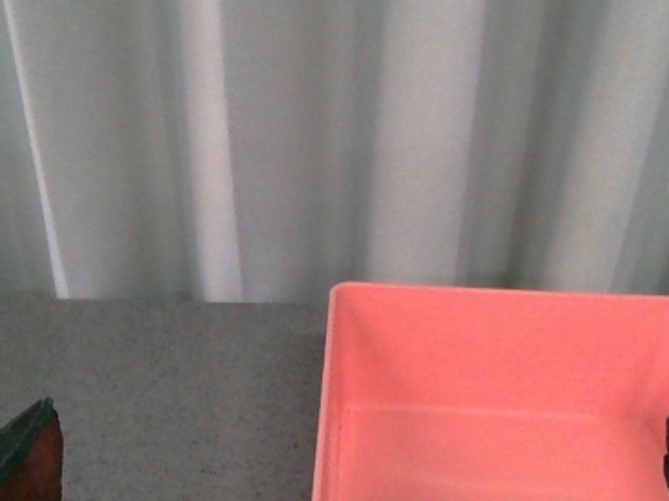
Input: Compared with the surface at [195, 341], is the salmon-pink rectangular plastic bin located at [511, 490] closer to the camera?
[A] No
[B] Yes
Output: B
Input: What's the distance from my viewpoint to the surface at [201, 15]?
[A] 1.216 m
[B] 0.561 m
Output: B
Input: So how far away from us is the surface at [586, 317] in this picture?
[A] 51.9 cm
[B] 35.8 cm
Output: A
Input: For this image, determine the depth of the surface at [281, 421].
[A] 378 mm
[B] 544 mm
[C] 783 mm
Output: B
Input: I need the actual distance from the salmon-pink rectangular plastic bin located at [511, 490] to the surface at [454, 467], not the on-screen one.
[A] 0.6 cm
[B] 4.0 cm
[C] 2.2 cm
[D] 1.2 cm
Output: B
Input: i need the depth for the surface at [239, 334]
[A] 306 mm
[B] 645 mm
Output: B
